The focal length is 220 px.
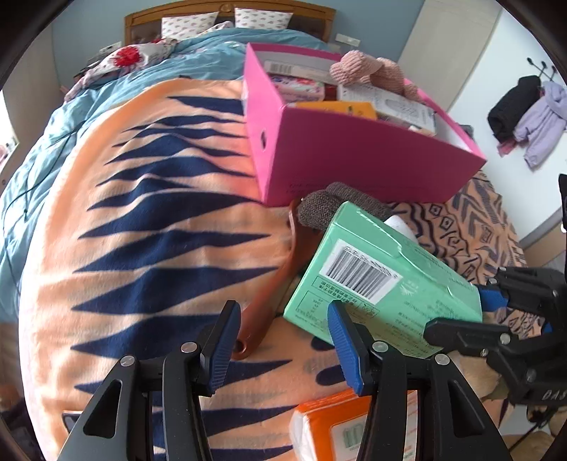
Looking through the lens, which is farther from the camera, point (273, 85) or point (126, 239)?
point (126, 239)

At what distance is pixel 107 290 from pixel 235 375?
0.13 meters

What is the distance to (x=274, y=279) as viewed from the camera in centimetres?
17.0

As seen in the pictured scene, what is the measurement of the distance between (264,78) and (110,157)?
231mm

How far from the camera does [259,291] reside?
16.6 centimetres

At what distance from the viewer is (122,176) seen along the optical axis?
0.637 feet

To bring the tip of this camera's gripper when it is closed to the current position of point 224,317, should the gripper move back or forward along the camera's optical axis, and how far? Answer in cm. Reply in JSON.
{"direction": "back", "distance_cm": 3.0}

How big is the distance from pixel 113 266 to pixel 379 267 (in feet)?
0.66

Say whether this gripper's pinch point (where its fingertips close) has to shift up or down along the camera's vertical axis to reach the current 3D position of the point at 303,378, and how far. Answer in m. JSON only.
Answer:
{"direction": "down", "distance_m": 0.064}

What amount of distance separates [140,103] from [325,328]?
44.8 centimetres

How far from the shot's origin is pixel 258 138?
188 millimetres

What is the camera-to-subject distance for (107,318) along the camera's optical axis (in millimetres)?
132

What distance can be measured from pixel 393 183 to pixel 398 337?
0.16 metres

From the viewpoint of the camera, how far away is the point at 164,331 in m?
0.14

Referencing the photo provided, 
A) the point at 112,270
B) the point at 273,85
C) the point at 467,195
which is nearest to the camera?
the point at 273,85

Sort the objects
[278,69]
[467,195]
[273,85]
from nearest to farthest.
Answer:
[273,85] < [278,69] < [467,195]

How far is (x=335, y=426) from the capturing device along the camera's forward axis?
0.09 m

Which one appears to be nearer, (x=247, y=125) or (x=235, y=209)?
(x=235, y=209)

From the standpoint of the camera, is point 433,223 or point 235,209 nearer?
point 235,209

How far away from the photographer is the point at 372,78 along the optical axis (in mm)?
213

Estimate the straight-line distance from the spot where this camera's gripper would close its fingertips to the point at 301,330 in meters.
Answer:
0.04

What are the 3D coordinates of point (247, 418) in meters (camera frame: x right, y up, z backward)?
(-0.028, -0.126, -0.126)

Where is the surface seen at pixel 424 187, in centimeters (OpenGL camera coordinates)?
(17.3, 7.8, -22.3)

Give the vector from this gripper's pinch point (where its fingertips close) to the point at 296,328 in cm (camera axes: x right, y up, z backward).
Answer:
(0.9, -2.7, -3.3)

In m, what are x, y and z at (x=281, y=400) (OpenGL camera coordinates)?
(-0.003, -0.113, -0.136)

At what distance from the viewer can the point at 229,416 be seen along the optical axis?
0.12m

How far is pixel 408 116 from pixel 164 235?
1.049 ft
